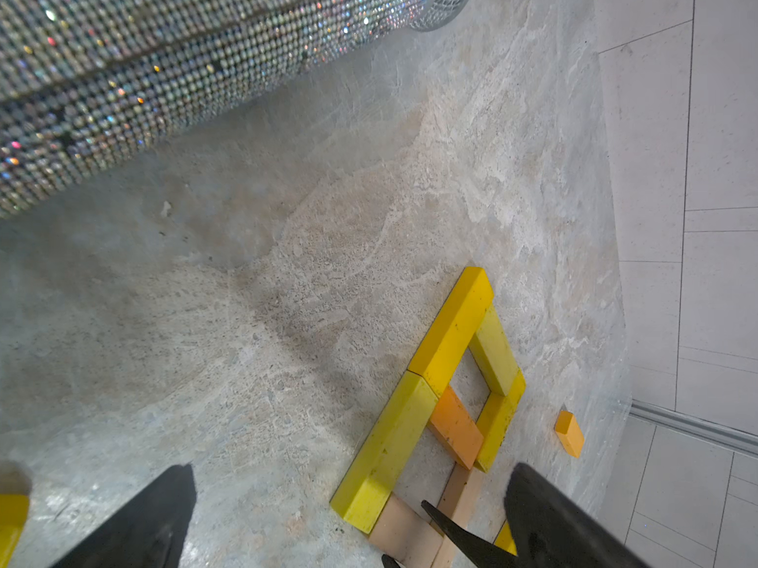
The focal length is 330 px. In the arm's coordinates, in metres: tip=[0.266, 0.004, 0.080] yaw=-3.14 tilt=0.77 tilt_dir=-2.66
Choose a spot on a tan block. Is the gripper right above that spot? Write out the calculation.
Tan block: pixel (403, 534)
Going straight down, the gripper lands at: (248, 392)
Error right in the picture ≈ 0.096 m
Error up in the picture ≈ -0.115 m
Picture right, in the arm's axes = (cos(yaw), sin(yaw)) = (cos(-3.14), sin(-3.14)) = (-1.000, -0.002)
Picture up, in the arm's axes = (-sin(yaw), cos(yaw)) = (0.002, -1.000)
Move = error right · picture right + error up · picture up = 0.096 · (-1.000, -0.002) + (-0.115) · (0.002, -1.000) = (-0.096, 0.115) m
New position = tip + move = (0.266, 0.004) + (-0.096, 0.115) = (0.170, 0.119) m
Length of the move = √((-0.096)² + 0.115²) = 0.150 m
Lined up (within 0.02 m)? 0.150 ≥ 0.02, so no
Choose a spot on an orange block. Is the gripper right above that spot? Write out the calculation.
Orange block: pixel (452, 426)
Going straight down, the gripper lands at: (248, 392)
Error right in the picture ≈ 0.146 m
Error up in the picture ≈ -0.062 m
Picture right, in the arm's axes = (cos(yaw), sin(yaw)) = (cos(-3.14), sin(-3.14)) = (-1.000, -0.002)
Picture up, in the arm's axes = (-sin(yaw), cos(yaw)) = (0.002, -1.000)
Move = error right · picture right + error up · picture up = 0.146 · (-1.000, -0.002) + (-0.062) · (0.002, -1.000) = (-0.146, 0.062) m
New position = tip + move = (0.266, 0.004) + (-0.146, 0.062) = (0.120, 0.066) m
Length of the move = √((-0.146)² + 0.062²) = 0.159 m
Lined up (within 0.02 m)? 0.159 ≥ 0.02, so no
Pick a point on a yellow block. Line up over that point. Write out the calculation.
Yellow block: pixel (364, 491)
Going straight down, the gripper lands at: (248, 392)
Error right in the picture ≈ 0.060 m
Error up in the picture ≈ -0.068 m
Picture right, in the arm's axes = (cos(yaw), sin(yaw)) = (cos(-3.14), sin(-3.14)) = (-1.000, -0.002)
Picture up, in the arm's axes = (-sin(yaw), cos(yaw)) = (0.002, -1.000)
Move = error right · picture right + error up · picture up = 0.060 · (-1.000, -0.002) + (-0.068) · (0.002, -1.000) = (-0.060, 0.068) m
New position = tip + move = (0.266, 0.004) + (-0.060, 0.068) = (0.206, 0.072) m
Length of the move = √((-0.060)² + 0.068²) = 0.091 m
Already lined up (within 0.02 m)? 0.091 ≥ 0.02, so no
